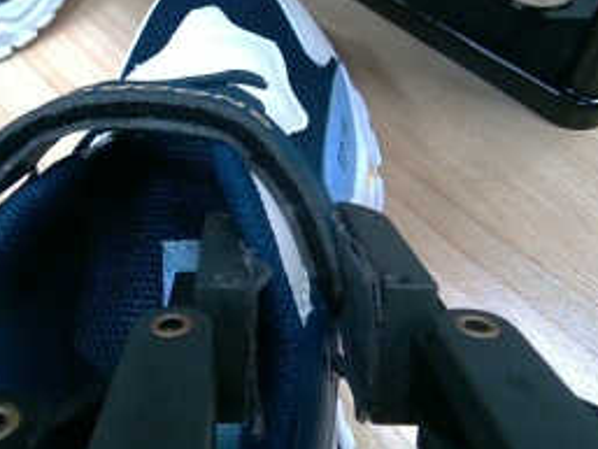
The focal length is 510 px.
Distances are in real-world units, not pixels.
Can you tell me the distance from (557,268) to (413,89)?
8.4 centimetres

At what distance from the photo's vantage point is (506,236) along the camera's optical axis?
0.571ft

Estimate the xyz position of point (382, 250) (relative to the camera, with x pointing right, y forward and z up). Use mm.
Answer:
(14, 86, -4)

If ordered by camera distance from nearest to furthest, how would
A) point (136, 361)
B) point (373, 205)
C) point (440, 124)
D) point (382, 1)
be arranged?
point (136, 361)
point (373, 205)
point (440, 124)
point (382, 1)

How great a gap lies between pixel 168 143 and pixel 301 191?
35mm

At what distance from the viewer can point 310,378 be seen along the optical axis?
3.29 inches

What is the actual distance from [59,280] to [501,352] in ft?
0.246

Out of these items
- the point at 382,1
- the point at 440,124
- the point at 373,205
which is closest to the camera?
the point at 373,205

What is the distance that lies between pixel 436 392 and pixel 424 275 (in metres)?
0.017

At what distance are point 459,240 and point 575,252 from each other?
0.035 metres

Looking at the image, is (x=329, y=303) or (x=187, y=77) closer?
(x=329, y=303)

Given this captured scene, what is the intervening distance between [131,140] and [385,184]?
0.108m

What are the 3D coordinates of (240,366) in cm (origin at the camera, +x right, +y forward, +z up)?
(-0.9, 7.4, -2.1)

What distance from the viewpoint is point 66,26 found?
0.247 metres

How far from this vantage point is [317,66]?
0.154 m

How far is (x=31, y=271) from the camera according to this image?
0.085 meters

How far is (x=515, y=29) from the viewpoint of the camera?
0.193m

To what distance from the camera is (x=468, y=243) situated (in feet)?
0.573

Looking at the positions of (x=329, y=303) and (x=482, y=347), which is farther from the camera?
(x=329, y=303)

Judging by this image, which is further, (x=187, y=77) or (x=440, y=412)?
(x=187, y=77)

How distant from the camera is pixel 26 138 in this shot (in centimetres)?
8.0

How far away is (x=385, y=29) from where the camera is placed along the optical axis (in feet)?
0.716

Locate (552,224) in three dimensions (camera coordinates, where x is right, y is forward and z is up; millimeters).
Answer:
(82, 174, 0)
